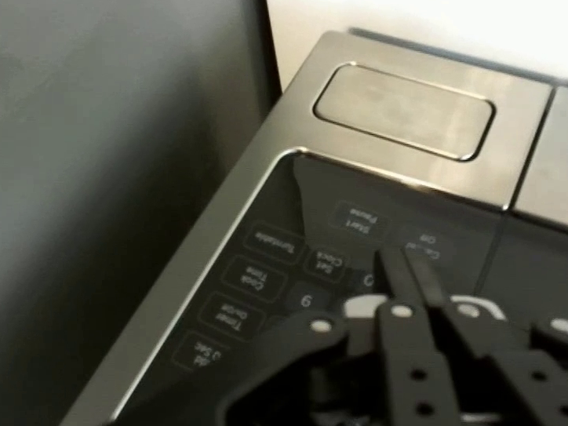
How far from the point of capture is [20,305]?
239mm

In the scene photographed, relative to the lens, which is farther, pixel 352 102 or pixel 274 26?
pixel 274 26

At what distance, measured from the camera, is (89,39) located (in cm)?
21.4

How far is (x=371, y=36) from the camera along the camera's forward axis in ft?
0.848

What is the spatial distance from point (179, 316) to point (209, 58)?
0.144 meters

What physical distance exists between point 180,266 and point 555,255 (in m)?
0.124

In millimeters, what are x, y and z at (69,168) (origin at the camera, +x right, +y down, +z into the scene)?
(-85, -18, 231)

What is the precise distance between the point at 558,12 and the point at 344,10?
0.289 feet

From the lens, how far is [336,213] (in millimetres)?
200

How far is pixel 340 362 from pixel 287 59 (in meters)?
0.212

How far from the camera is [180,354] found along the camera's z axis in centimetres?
17.9

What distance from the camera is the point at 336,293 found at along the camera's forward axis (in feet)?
0.606

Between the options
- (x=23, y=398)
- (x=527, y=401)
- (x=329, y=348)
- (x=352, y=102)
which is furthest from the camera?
(x=23, y=398)

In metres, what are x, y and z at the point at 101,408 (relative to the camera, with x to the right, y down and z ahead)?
(-0.055, 0.059, 0.172)

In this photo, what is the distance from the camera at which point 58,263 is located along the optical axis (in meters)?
0.249

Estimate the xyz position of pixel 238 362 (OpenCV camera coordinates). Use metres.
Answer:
(-0.008, 0.028, 0.108)

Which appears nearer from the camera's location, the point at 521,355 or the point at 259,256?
the point at 521,355

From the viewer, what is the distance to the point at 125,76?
237 millimetres

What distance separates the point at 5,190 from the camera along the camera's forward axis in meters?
0.209

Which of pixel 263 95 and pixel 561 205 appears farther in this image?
pixel 263 95

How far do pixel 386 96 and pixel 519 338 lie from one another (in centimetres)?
12.6

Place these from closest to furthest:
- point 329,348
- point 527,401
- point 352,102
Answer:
point 527,401 < point 329,348 < point 352,102
